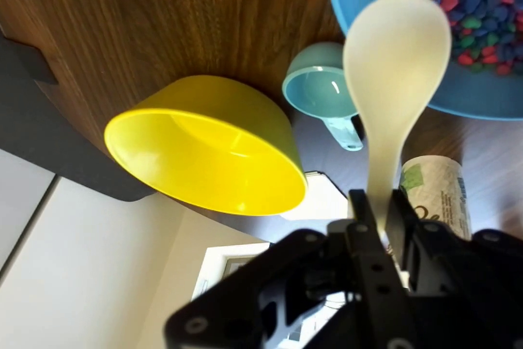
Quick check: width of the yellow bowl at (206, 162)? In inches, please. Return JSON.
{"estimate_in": 5.4}
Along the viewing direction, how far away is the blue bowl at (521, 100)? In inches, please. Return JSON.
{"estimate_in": 7.5}
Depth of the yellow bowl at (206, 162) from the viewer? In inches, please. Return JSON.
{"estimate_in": 15.4}
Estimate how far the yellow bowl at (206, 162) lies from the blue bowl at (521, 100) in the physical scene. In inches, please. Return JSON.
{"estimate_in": 12.0}
